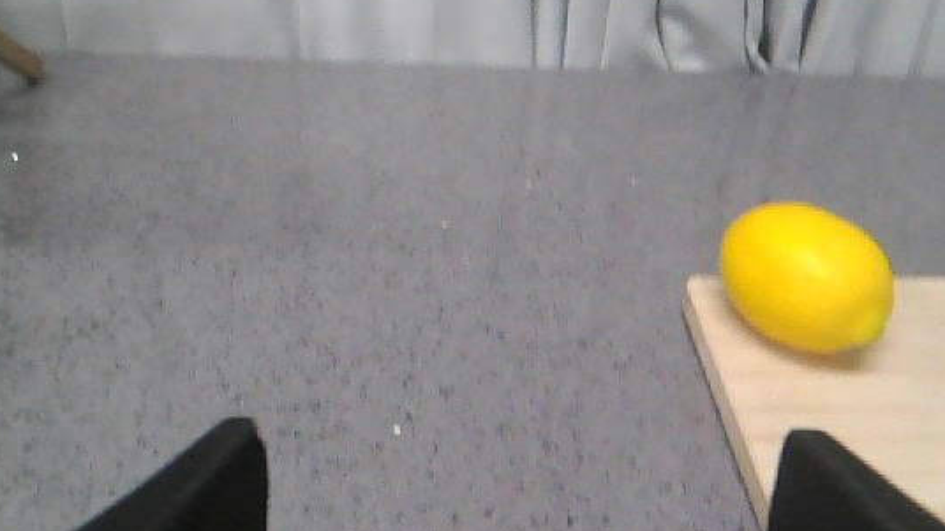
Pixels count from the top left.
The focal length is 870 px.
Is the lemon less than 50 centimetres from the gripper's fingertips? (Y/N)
Y
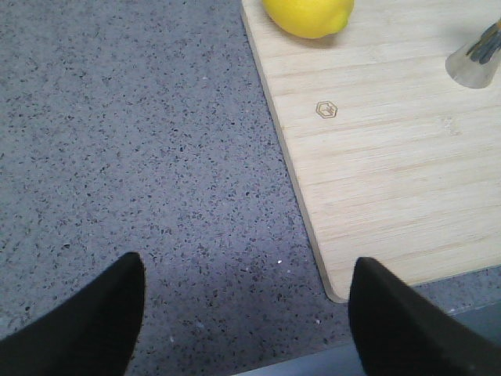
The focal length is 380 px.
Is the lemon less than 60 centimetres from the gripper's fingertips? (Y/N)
Y
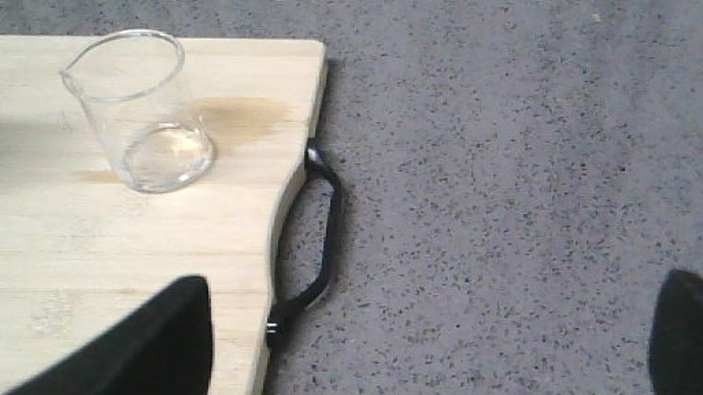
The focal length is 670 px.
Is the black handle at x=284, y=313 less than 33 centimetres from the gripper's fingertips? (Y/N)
Y
